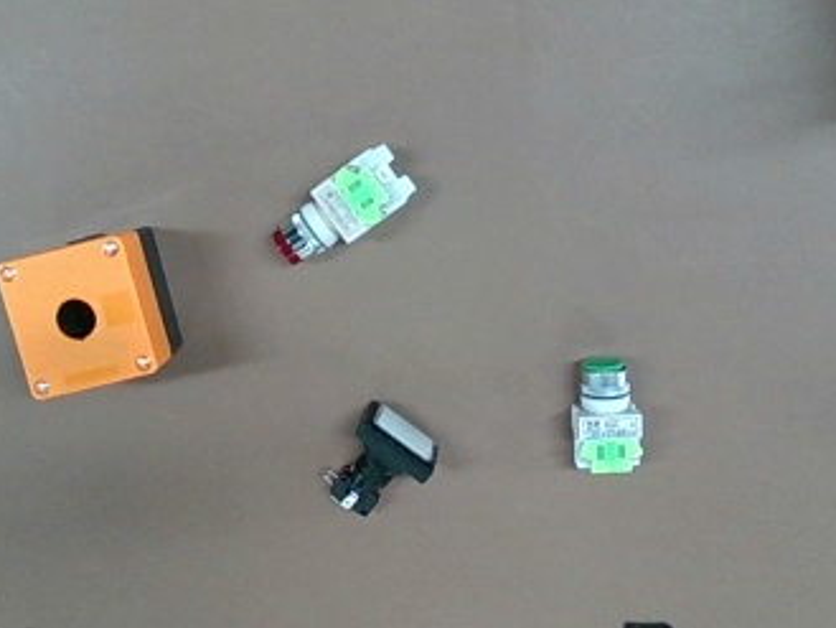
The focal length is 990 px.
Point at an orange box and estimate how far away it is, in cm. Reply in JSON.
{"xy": [90, 301], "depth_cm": 52.3}
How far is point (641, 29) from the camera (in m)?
0.56
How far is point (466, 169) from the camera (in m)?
0.57
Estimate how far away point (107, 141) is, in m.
0.57
